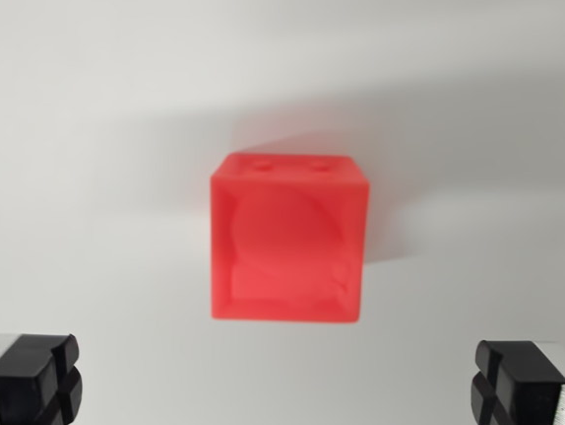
**In terms of distance from the camera, does the spot at (423, 405) exceed the spot at (229, 107)? Return a boolean.**
true

**what is distance of the spot at (381, 339) to the camera
[metres] Number only.**
0.240

**From this vantage point, how far off is the spot at (85, 100) in metres? Number only.**
0.212

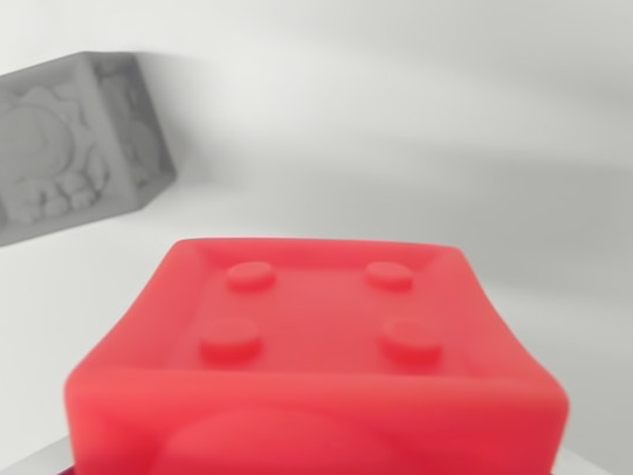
**what is distance of the spot at (500, 21) to the camera
[metres] Number only.**
0.237

**From this vantage point, how far off is the spot at (459, 179) in metres? Number only.**
0.254

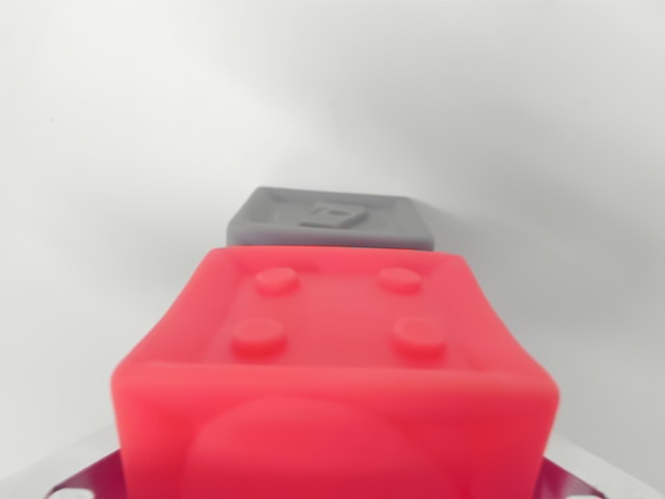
**what is distance of the spot at (235, 136) to the camera
[metres] Number only.**
0.184

**From this vantage point, how far off is the spot at (510, 136) in metres? Number only.**
0.183

